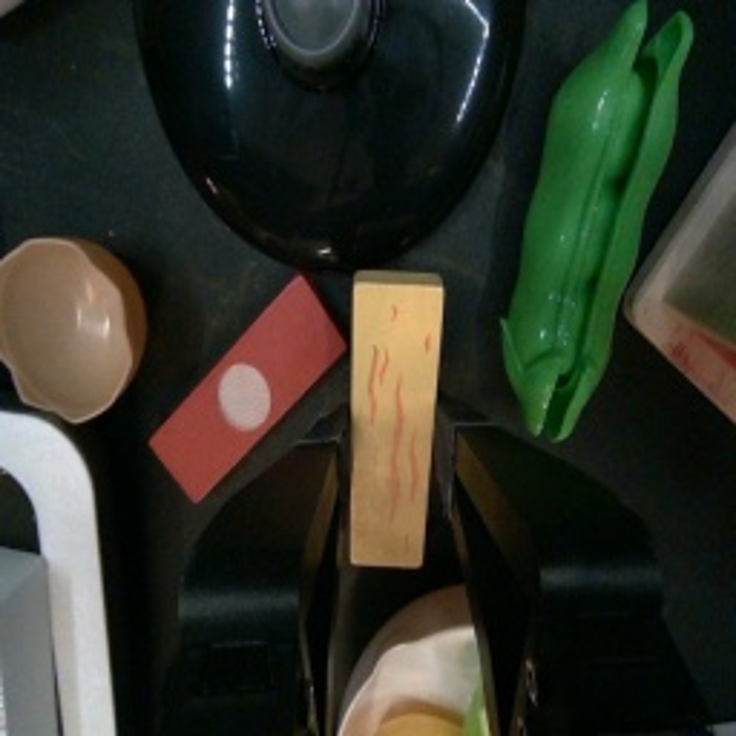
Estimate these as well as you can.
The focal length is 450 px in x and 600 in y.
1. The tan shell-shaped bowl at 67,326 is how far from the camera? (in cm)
The tan shell-shaped bowl at 67,326 sits about 14.8 cm away.
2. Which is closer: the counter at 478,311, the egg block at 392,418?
That's the egg block.
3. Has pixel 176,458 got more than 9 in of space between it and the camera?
nope
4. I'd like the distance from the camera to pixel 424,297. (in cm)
Depth: 11.9 cm.
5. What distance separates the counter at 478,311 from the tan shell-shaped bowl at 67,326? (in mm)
139 mm or so.
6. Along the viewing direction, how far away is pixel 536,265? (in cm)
Approximately 13.1 cm.
